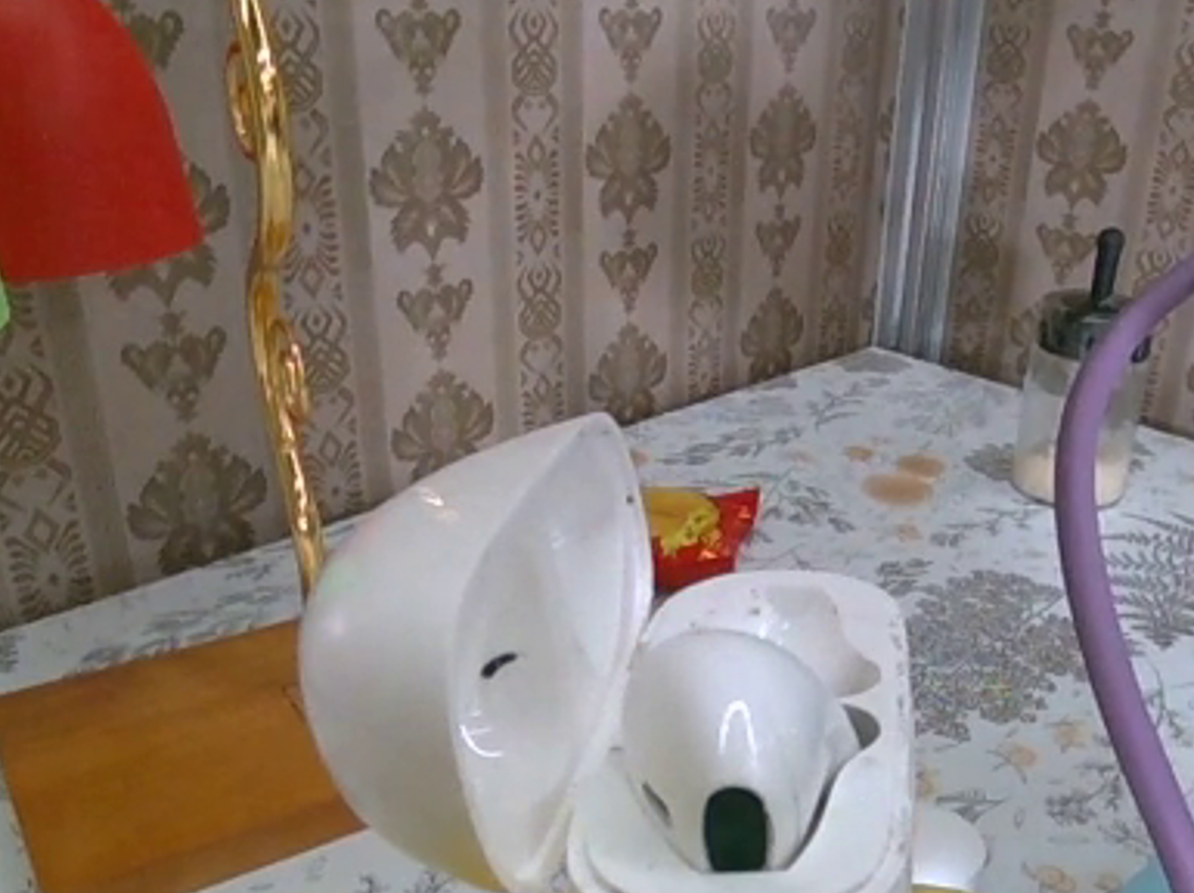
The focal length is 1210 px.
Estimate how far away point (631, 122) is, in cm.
70.3
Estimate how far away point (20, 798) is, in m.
0.39
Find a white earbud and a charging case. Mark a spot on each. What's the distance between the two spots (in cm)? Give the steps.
White earbud: at (736, 739), depth ≈ 6.6 cm
Charging case: at (472, 630), depth ≈ 6.8 cm
Difference across the image ≈ 1.6 cm
Depth difference = 6.8 - 6.6 = 0.2 cm
Total distance = √(difference across the image² + depth difference²) = √(1.6² + 0.2²) = 1.6 cm
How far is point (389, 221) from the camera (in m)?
0.60
